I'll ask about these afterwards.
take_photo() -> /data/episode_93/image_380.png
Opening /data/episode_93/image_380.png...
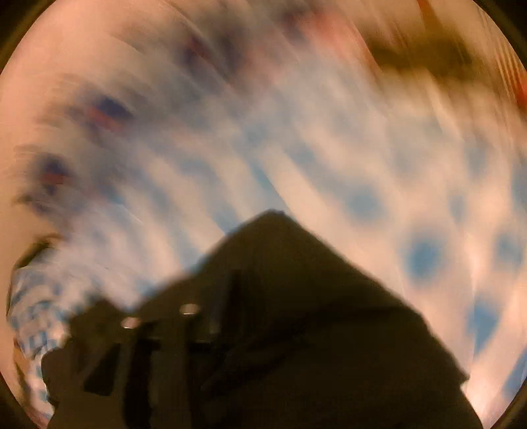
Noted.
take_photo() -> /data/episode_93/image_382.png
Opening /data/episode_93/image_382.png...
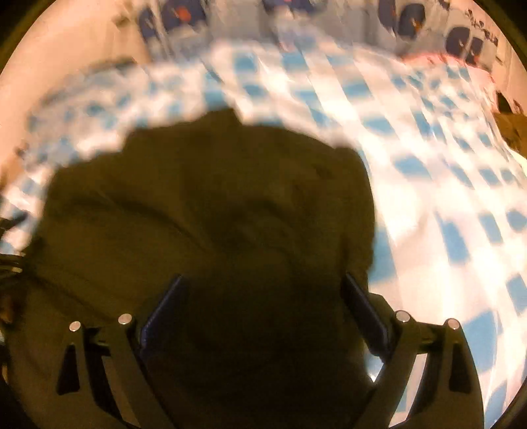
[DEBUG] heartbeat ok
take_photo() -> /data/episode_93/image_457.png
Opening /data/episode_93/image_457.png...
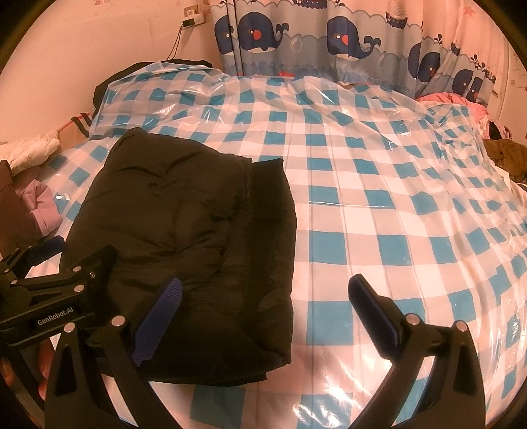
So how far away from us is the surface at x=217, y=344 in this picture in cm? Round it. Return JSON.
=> {"value_cm": 13}
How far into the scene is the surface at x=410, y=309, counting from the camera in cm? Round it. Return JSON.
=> {"value_cm": 21}
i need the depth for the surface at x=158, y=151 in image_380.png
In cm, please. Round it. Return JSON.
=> {"value_cm": 48}
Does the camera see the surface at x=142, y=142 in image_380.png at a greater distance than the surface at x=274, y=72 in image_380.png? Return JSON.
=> {"value": true}
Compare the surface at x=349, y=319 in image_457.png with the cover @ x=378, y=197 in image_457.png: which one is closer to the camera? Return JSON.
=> {"value": "surface at x=349, y=319 in image_457.png"}
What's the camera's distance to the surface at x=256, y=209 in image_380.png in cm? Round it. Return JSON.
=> {"value_cm": 32}
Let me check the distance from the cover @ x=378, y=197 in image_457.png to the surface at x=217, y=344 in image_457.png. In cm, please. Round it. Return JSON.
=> {"value_cm": 37}
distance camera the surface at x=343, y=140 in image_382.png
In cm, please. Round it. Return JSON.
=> {"value_cm": 25}
